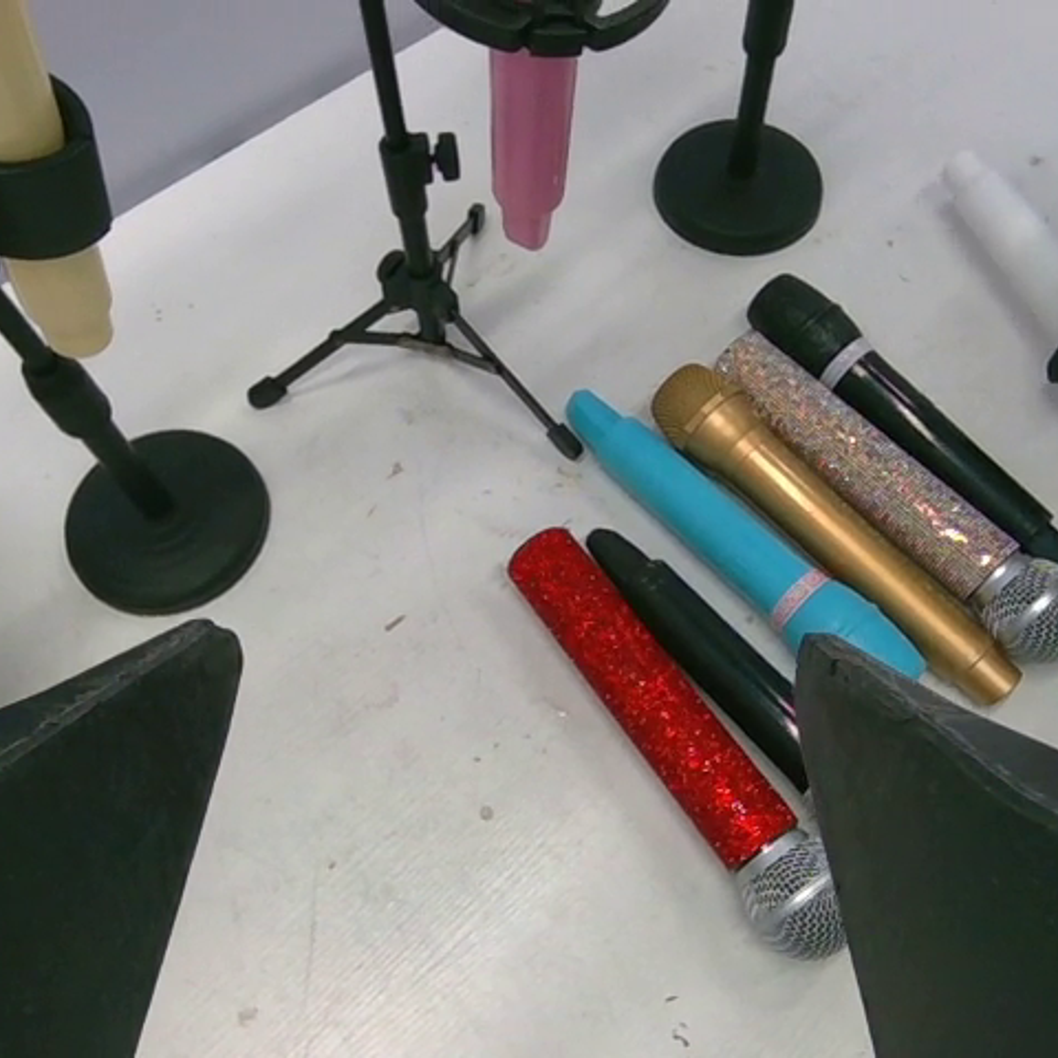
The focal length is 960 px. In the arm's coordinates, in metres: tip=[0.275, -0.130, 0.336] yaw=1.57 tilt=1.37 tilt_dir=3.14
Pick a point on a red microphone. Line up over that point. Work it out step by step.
Red microphone: pixel (739, 814)
Going straight down, the gripper lands at: (541, 906)
Gap right in the picture ≈ 0.088 m
Gap up in the picture ≈ 0.034 m
Picture right, in the arm's axes = (cos(yaw), sin(yaw)) = (cos(1.57), sin(1.57)) = (0.001, 1.000)
Picture up, in the arm's axes = (-sin(yaw), cos(yaw)) = (-1.000, 0.001)
Move = gap right · picture right + gap up · picture up = 0.088 · (0.001, 1.000) + 0.034 · (-1.000, 0.001) = (-0.034, 0.088) m
Goal = tip + move = (0.275, -0.130) + (-0.034, 0.088) = (0.241, -0.042) m
Length of the move = √((-0.034)² + 0.088²) = 0.094 m
Already lined up (within 0.02 m)? 0.094 ≥ 0.02, so no
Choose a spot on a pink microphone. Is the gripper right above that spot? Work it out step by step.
Pink microphone: pixel (532, 82)
Going straight down, the gripper lands at: (541, 906)
Gap right in the picture ≈ -0.002 m
Gap up in the picture ≈ 0.252 m
Picture right, in the arm's axes = (cos(yaw), sin(yaw)) = (cos(1.57), sin(1.57)) = (0.001, 1.000)
Picture up, in the arm's axes = (-sin(yaw), cos(yaw)) = (-1.000, 0.001)
Move = gap right · picture right + gap up · picture up = -0.002 · (0.001, 1.000) + 0.252 · (-1.000, 0.001) = (-0.252, -0.002) m
Goal = tip + move = (0.275, -0.130) + (-0.252, -0.002) = (0.023, -0.132) m
Length of the move = √((-0.252)² + (-0.002)²) = 0.252 m
Lined up (within 0.02 m)? 0.252 ≥ 0.02, so no
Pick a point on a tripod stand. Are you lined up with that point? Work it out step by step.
Tripod stand: pixel (415, 270)
Going straight down, the gripper lands at: (541, 906)
Gap right in the picture ≈ -0.068 m
Gap up in the picture ≈ 0.306 m
Picture right, in the arm's axes = (cos(yaw), sin(yaw)) = (cos(1.57), sin(1.57)) = (0.001, 1.000)
Picture up, in the arm's axes = (-sin(yaw), cos(yaw)) = (-1.000, 0.001)
Move = gap right · picture right + gap up · picture up = -0.068 · (0.001, 1.000) + 0.306 · (-1.000, 0.001) = (-0.306, -0.068) m
Goal = tip + move = (0.275, -0.130) + (-0.306, -0.068) = (-0.031, -0.198) m
Length of the move = √((-0.306)² + (-0.068)²) = 0.313 m
Lined up (within 0.02 m)? 0.313 ≥ 0.02, so no
